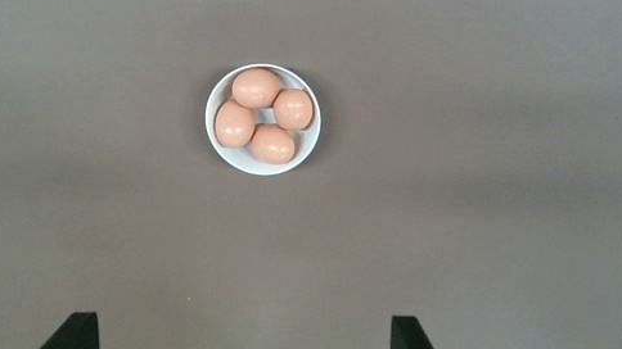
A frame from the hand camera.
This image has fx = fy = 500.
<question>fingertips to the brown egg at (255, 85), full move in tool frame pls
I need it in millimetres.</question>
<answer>13 millimetres to the left / 81 millimetres up / 351 millimetres forward</answer>
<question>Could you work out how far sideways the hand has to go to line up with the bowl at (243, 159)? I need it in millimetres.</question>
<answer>27 millimetres to the left</answer>
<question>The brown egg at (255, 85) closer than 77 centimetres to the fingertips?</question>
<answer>yes</answer>
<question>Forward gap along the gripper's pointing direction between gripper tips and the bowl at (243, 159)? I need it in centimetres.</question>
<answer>37.9 centimetres</answer>
